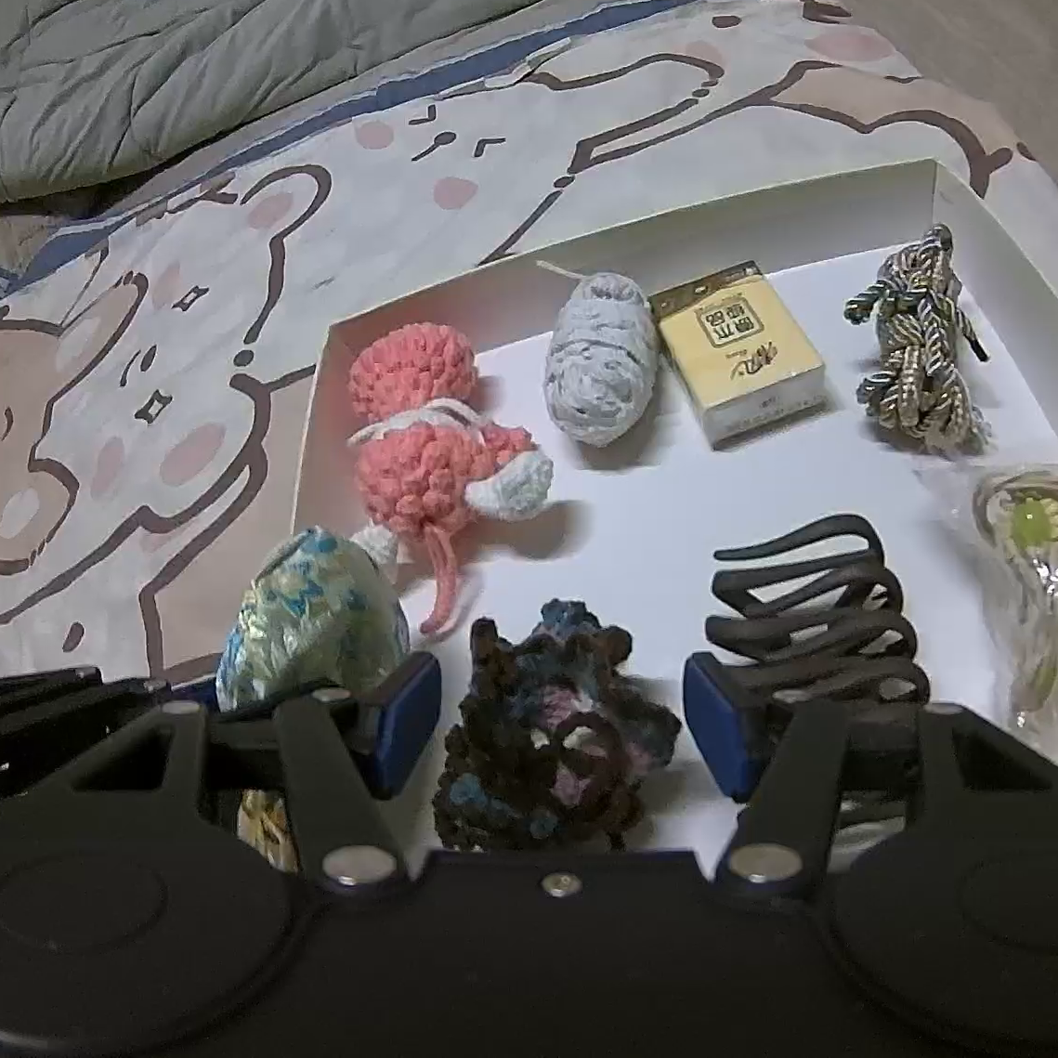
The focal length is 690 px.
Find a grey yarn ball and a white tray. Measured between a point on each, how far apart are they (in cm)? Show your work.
Grey yarn ball: at (601, 351), depth ≈ 27.3 cm
White tray: at (637, 518), depth ≈ 27.8 cm
Offset across the image ≈ 6.8 cm
Depth offset = 27.8 - 27.3 = 0.5 cm
Distance = sqrt(offset across the image^2 + depth offset^2) = sqrt(6.8^2 + 0.5^2) = 6.8 cm
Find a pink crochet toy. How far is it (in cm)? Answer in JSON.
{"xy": [437, 468], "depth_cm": 26.3}
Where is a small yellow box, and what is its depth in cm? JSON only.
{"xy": [751, 368], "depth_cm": 26.4}
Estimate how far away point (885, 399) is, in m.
0.241
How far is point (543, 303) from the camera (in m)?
0.328
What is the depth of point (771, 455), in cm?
27.4
